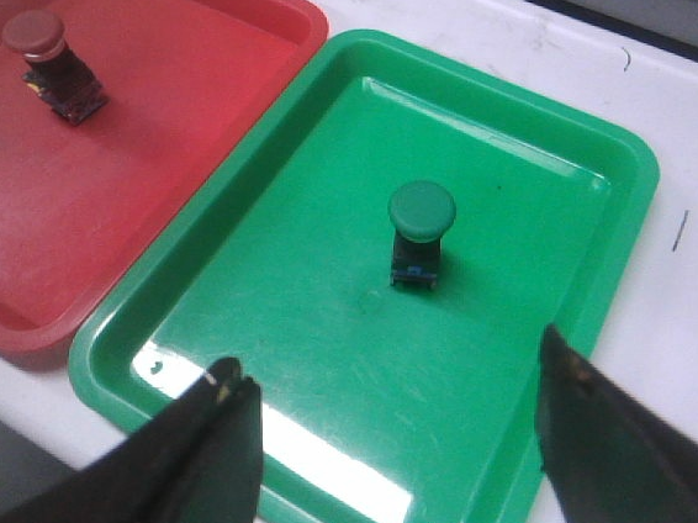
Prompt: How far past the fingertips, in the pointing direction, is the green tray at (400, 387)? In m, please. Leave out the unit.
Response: 0.207

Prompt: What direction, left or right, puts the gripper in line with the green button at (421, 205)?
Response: right

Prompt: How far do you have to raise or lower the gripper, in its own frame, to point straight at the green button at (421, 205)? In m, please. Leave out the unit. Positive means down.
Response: 0.034

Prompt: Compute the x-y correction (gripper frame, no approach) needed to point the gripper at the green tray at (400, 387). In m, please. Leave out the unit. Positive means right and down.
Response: (0.005, 0.143)

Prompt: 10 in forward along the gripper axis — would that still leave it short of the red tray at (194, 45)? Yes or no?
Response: Yes

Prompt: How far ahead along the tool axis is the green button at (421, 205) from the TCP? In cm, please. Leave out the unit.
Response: 22.3

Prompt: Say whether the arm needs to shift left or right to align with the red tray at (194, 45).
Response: left

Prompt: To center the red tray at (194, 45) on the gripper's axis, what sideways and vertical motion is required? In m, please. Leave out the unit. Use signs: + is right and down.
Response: (-0.159, -0.038)

